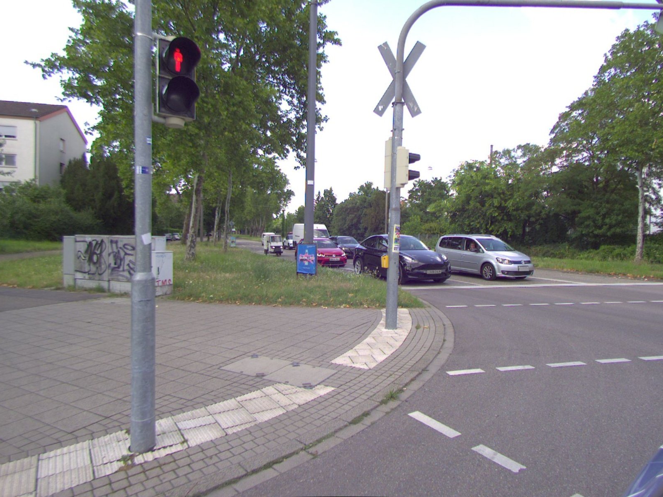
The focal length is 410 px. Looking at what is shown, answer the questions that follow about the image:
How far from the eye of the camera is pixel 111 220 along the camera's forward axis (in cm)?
4690

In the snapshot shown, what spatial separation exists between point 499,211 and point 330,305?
30.7m

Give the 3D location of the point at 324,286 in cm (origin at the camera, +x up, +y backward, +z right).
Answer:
(-94, -1053, -16)

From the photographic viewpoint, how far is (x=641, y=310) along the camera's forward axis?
8.61 m

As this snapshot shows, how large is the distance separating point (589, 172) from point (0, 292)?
3348cm

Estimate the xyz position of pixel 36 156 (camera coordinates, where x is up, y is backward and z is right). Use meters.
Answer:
(9.19, -43.61, -30.66)

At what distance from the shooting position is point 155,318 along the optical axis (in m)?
7.63

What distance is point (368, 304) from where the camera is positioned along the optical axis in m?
9.01

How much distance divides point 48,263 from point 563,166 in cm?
3192

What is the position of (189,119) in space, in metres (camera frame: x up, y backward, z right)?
(0.97, -3.26, -1.11)

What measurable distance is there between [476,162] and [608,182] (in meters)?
11.4

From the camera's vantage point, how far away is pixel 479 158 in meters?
40.1

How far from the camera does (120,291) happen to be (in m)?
10.5

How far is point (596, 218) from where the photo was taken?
29278mm

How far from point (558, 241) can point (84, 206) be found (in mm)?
47011

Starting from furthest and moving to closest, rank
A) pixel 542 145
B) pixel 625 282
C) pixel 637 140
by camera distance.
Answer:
pixel 542 145 → pixel 637 140 → pixel 625 282

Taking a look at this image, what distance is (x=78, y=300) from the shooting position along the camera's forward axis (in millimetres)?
9393

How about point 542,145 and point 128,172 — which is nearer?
point 542,145

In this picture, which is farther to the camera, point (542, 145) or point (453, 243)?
point (542, 145)

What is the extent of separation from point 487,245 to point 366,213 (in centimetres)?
5772

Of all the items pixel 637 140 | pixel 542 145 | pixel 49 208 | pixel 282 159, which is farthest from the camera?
pixel 49 208

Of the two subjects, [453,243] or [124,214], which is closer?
[453,243]

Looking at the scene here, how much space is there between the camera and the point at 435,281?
14.0 meters
